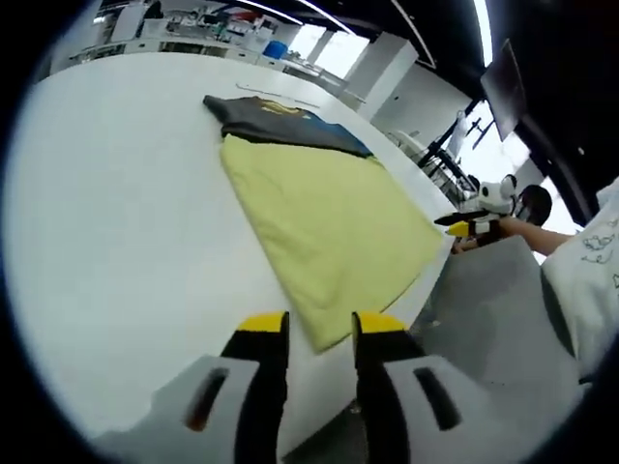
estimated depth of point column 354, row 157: 397 mm
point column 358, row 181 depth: 321 mm
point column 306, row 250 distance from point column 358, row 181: 191 mm
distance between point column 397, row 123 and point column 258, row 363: 5602 mm
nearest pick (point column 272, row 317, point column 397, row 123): Point column 272, row 317
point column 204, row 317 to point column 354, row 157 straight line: 385 mm
